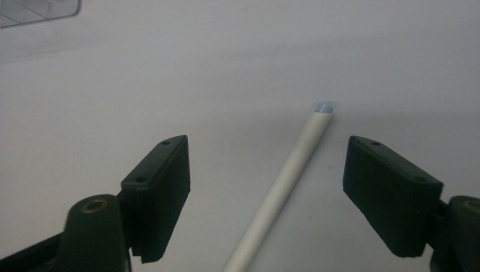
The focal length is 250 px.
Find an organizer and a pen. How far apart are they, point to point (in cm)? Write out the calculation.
Organizer: pixel (35, 13), depth ≈ 25.6 cm
Pen: pixel (283, 183), depth ≈ 16.1 cm
Difference in the image plane ≈ 29.0 cm
Depth difference = 25.6 − 16.1 = 9.5 cm
Total distance = √(difference in the image plane² + depth difference²) = √(29.0² + 9.5²) = 30.5 cm
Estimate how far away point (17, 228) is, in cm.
23.1
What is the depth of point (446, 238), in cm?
6.2
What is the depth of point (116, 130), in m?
0.215
